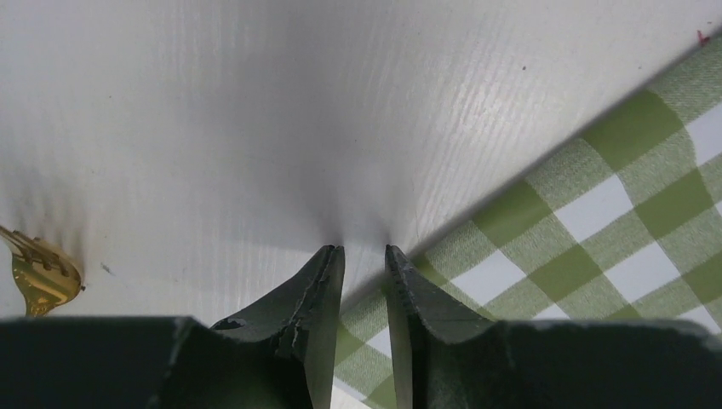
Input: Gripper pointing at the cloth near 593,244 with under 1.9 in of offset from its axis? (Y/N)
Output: N
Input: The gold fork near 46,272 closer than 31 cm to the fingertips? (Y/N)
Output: Y
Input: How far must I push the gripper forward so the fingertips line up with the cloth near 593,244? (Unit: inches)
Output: approx. 0.4 in
